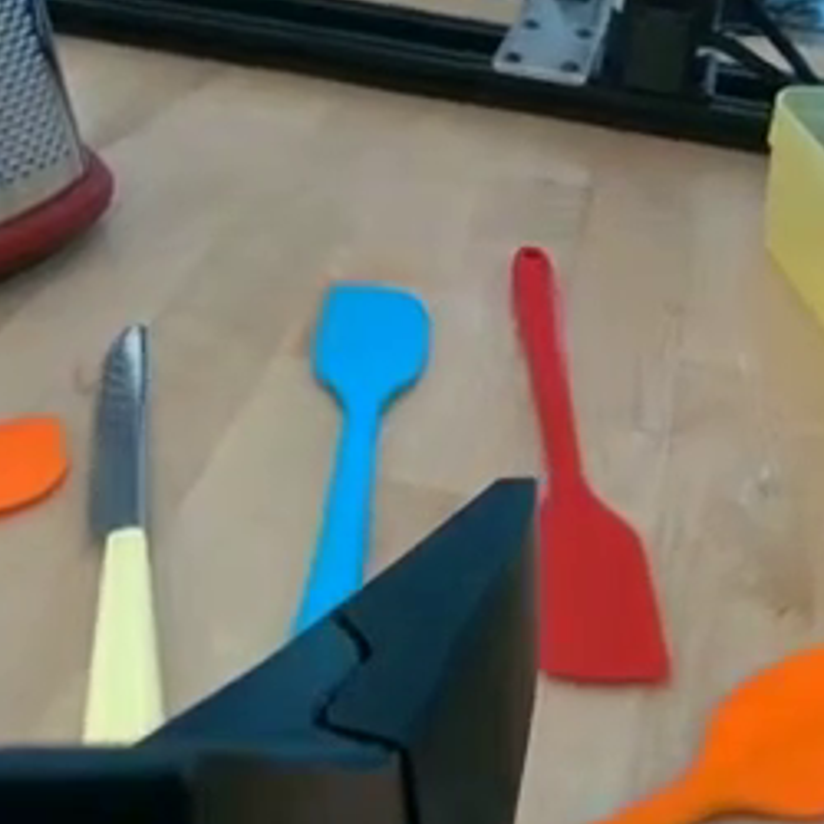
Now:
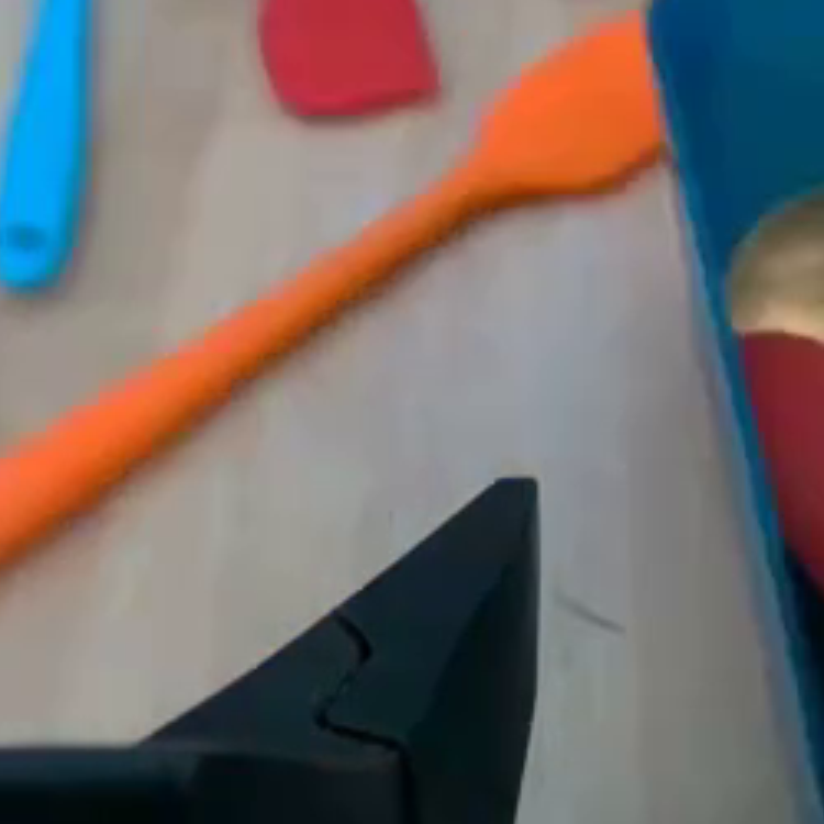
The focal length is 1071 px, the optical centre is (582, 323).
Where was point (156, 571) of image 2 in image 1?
out of view
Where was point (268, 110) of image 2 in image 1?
hidden
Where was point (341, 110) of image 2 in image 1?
[586, 681]
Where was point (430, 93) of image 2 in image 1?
[662, 685]
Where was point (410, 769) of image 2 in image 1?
on the gripper
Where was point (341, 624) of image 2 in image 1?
on the gripper
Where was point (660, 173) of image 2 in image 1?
out of view
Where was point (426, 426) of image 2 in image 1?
out of view
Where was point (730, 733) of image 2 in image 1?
out of view
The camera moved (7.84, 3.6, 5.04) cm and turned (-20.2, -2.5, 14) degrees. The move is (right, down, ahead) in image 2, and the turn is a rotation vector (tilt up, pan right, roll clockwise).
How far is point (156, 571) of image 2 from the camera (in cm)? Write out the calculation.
Match in image 1: out of view, so can't triangulate
Depth by eye ≈ 18.3 cm
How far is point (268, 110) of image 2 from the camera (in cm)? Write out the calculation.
Match in image 1: hidden, so can't triangulate
Depth by eye ≈ 24.8 cm
